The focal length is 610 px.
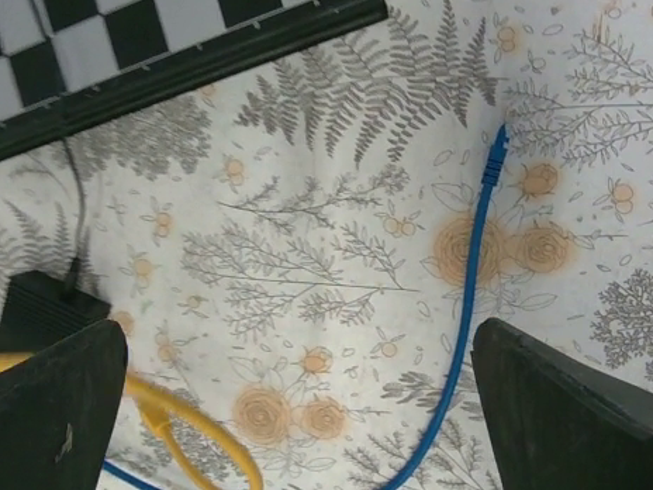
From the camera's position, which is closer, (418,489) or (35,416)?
(35,416)

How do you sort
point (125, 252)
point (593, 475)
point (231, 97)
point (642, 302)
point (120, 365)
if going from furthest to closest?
point (125, 252), point (231, 97), point (642, 302), point (120, 365), point (593, 475)

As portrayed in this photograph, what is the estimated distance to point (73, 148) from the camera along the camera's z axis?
409 millimetres

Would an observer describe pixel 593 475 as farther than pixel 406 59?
No

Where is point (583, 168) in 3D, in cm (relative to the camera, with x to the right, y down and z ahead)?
(14.3, -4.3, 34.6)

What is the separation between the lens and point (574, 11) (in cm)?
33.9

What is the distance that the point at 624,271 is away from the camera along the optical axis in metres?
0.347

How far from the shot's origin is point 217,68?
0.371 m

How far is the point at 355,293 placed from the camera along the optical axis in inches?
14.97

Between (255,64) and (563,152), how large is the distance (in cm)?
18.9

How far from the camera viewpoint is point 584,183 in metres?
0.347

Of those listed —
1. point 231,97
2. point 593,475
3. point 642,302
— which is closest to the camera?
point 593,475

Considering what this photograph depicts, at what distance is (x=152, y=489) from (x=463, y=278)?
0.255 meters

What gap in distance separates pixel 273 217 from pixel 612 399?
305 mm

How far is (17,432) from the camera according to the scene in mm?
91

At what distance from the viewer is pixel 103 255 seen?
41.4 cm

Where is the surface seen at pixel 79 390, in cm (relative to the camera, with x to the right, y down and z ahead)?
(-4.8, 2.8, 11.6)

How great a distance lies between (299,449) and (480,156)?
0.219m

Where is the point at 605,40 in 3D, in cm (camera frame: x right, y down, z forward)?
(15.2, -11.1, 33.7)

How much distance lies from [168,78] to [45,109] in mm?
83

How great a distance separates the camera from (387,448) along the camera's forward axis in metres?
0.387

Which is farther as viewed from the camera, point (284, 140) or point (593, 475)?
point (284, 140)

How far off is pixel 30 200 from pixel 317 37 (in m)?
0.231
